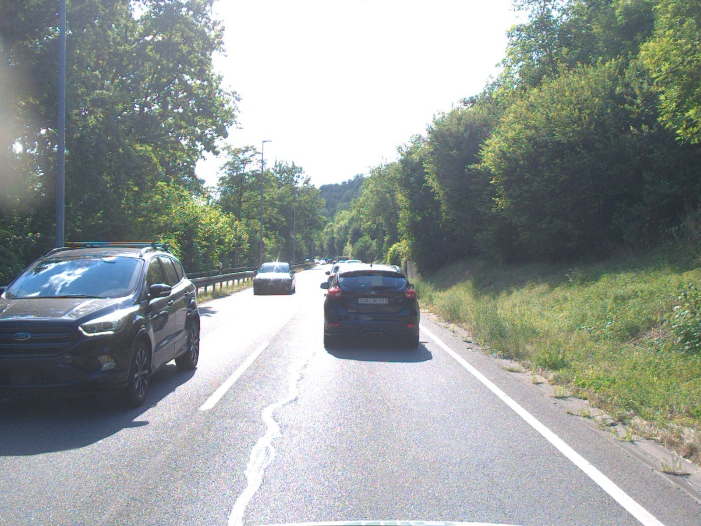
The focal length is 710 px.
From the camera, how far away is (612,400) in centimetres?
755

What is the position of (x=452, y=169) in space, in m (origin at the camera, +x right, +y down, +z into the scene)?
(4.28, -3.75, 29.62)

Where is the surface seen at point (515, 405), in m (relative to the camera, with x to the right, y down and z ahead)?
(1.76, 1.45, 7.54)

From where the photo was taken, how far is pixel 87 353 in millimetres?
9368

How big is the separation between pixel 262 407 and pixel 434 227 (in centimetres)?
3214

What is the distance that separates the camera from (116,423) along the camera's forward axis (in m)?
6.84

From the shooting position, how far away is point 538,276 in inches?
838

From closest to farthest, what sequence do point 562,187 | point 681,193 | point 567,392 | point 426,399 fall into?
1. point 426,399
2. point 567,392
3. point 681,193
4. point 562,187

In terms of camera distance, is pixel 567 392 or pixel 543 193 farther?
pixel 543 193

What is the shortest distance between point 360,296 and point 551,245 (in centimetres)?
1253

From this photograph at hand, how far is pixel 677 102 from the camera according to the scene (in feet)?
45.4

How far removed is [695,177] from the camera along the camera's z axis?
16330 mm

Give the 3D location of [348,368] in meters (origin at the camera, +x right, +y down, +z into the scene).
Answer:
(-0.02, 1.44, 10.19)

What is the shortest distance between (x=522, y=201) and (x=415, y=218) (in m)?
17.9

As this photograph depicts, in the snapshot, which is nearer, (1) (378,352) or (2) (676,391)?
(2) (676,391)

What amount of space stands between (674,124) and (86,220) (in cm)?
2150

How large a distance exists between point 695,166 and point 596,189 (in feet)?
11.1

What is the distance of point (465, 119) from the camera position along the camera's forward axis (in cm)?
2923

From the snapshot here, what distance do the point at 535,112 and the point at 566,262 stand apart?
470cm

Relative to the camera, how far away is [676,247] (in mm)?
15624

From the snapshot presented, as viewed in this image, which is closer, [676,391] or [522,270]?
[676,391]

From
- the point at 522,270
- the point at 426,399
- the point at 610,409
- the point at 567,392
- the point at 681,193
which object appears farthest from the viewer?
the point at 522,270

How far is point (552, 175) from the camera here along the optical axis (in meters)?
20.8
